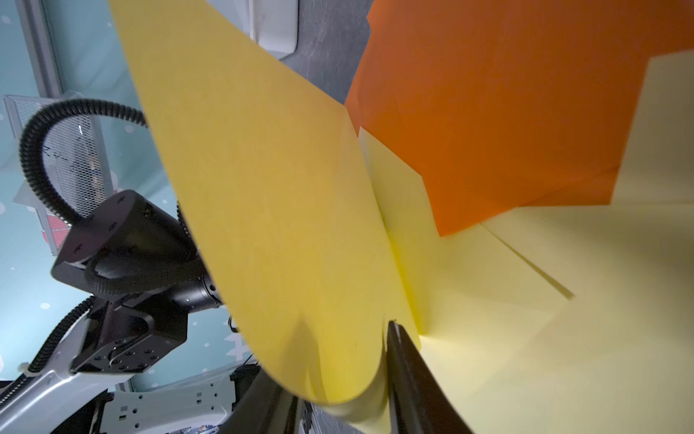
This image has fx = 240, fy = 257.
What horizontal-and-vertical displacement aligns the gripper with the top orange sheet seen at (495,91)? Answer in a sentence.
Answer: Jog 76 mm to the right and 83 mm up.
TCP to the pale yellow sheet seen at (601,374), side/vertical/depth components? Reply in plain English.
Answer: Looks like 100 mm to the right, 7 mm down and 4 mm back.
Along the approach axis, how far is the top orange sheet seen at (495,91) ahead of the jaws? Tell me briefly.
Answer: The top orange sheet seen at (495,91): 71 mm.
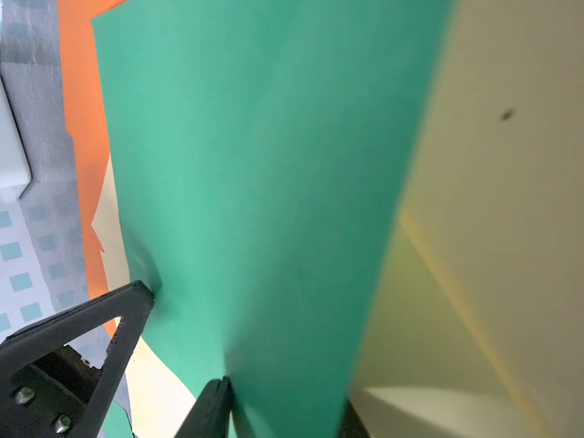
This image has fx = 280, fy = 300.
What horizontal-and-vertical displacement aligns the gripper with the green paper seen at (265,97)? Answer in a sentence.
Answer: Jog 2 mm to the left and 86 mm up.
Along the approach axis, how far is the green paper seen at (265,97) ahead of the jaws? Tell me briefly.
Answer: The green paper seen at (265,97): 16 mm.
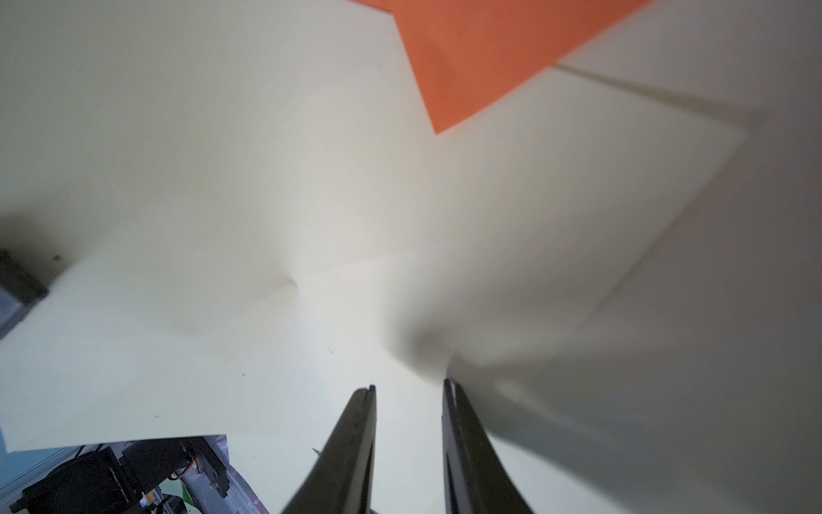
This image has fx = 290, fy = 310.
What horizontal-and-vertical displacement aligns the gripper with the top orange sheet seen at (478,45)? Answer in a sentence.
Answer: Jog 15 mm to the right and 97 mm up.
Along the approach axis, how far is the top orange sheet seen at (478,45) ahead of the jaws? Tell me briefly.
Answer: The top orange sheet seen at (478,45): 10 mm.
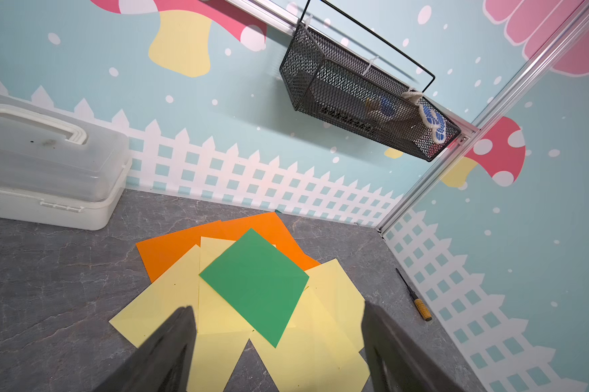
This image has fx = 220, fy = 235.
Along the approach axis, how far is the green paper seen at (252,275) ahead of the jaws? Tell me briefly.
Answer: The green paper: 307 mm.
